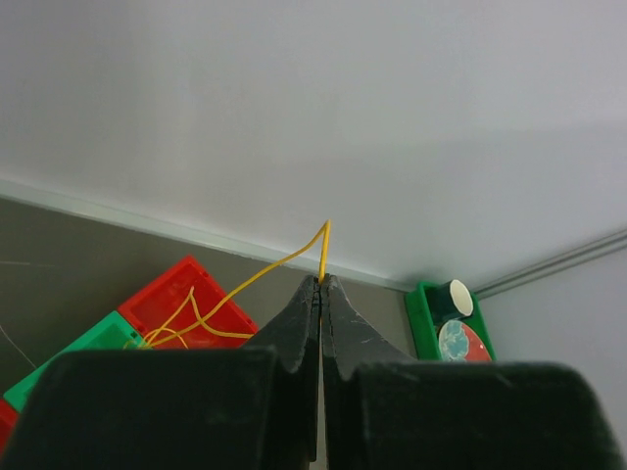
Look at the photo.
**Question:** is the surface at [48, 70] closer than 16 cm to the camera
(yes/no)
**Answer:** no

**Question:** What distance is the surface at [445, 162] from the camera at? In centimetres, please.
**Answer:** The camera is 56.1 cm from the surface at [445, 162].

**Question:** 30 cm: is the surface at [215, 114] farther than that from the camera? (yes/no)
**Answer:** yes

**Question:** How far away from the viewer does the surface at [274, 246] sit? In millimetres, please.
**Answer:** 718 mm, roughly.

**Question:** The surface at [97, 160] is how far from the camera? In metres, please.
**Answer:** Roughly 0.481 m.

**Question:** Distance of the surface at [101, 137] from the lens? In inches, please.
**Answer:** Its depth is about 17.7 in.

